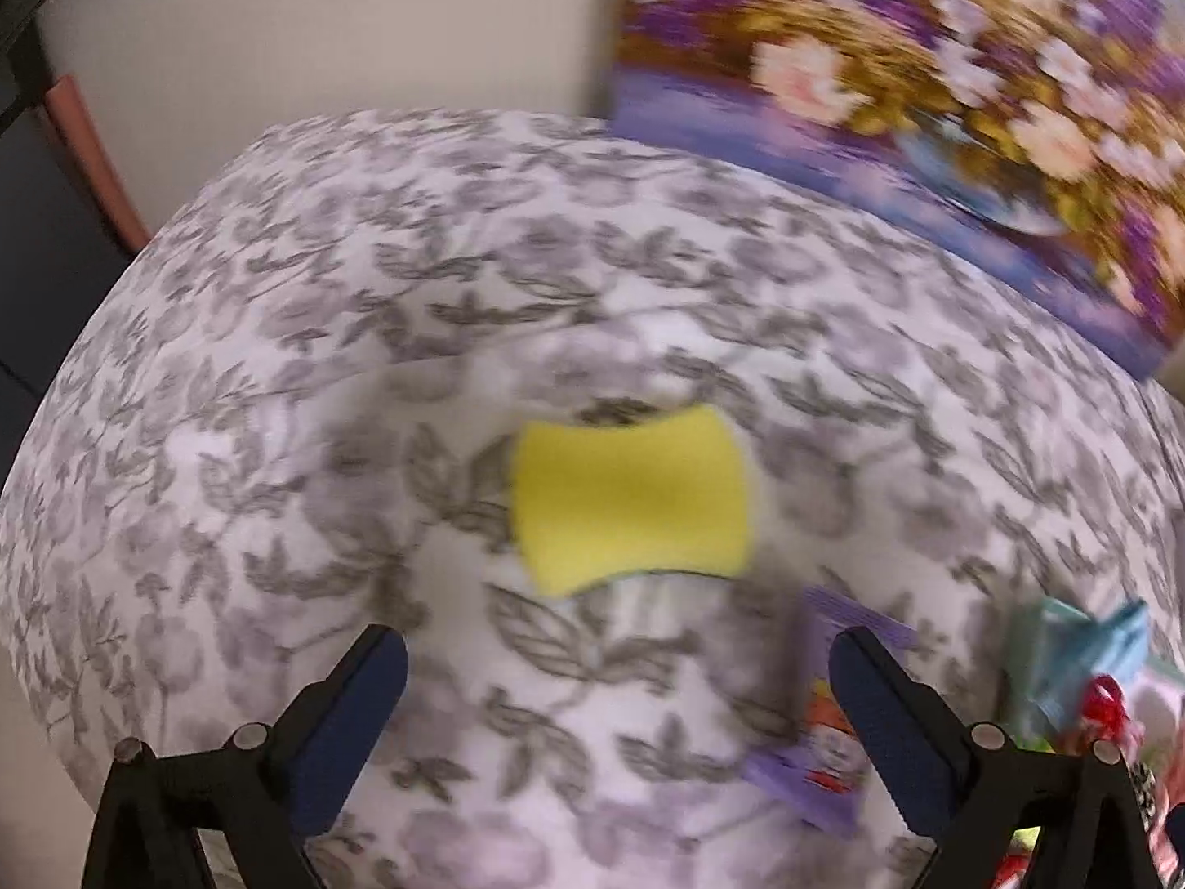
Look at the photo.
Q: Kindly provide the distance between the yellow sponge at pixel column 605, row 502 and the purple packet at pixel column 818, row 775.
A) 9.8 inches B) 5.5 inches
A: B) 5.5 inches
Q: Give me a length estimate for the yellow sponge.
A) 2.4 inches B) 3.8 inches
A: B) 3.8 inches
Q: Give the depth of the purple packet relative to the camera.
A) 3.6 inches B) 6.3 inches
A: B) 6.3 inches
